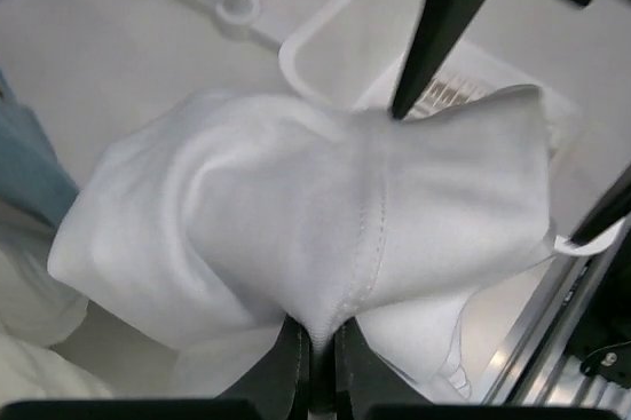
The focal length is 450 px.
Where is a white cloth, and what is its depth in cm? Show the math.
Location: (246, 211)
Edge pixels: (50, 253), (552, 243)
Size in the image = sqrt((552 - 50)^2 + (253 - 243)^2) = 502 px
Physical size ≈ 16.6 cm
Distance from the camera = focal length * physical size / size in the image = 450 * 16.6 / 502 = 14.9 cm
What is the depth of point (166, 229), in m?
0.135
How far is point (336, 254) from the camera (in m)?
0.131
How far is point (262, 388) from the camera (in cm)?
8.3
